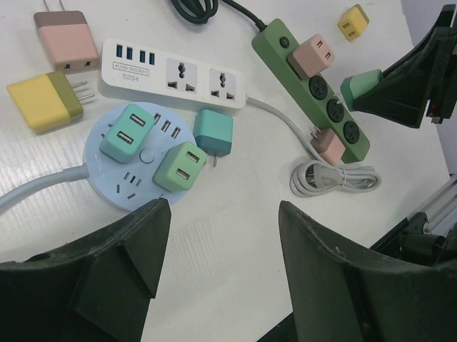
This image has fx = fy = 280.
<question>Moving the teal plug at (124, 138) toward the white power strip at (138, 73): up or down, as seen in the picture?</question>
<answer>Up</answer>
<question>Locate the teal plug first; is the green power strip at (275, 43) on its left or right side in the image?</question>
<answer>Right</answer>
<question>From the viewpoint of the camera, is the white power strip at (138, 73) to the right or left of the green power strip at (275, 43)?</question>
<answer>Left</answer>
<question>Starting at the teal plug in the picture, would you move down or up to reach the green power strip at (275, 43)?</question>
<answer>Up</answer>
